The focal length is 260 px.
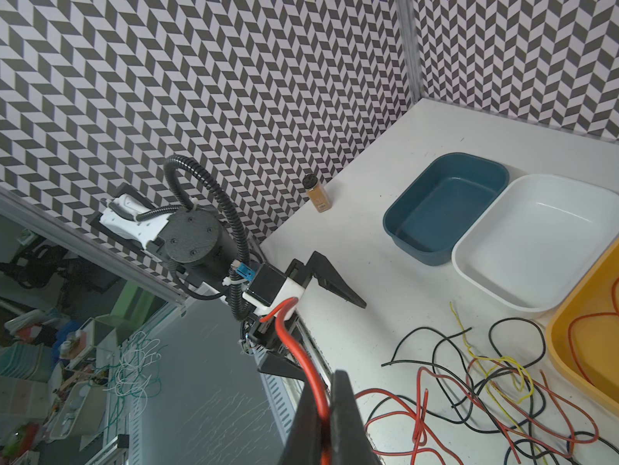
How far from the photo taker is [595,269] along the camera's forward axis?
380mm

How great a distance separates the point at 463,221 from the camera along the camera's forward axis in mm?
572

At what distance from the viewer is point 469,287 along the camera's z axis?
488 mm

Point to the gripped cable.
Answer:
(305, 362)

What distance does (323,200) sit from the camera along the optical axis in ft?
2.537

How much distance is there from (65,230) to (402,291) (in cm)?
76.1

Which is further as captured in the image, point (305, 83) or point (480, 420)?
point (305, 83)

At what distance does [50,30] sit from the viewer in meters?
0.461

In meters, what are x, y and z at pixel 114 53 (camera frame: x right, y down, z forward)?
(-0.377, -0.324, 0.512)

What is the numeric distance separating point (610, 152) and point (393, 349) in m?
0.562

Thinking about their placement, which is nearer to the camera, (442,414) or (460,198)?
(442,414)

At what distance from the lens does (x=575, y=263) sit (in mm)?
431

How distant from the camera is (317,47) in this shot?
693 mm

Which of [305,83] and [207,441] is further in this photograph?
[305,83]

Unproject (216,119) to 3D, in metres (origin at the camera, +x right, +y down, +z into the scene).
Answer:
(-0.232, -0.263, 0.654)

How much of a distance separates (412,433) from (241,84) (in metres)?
0.760

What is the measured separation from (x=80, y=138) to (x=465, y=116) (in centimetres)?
94.9

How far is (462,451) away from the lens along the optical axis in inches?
14.25
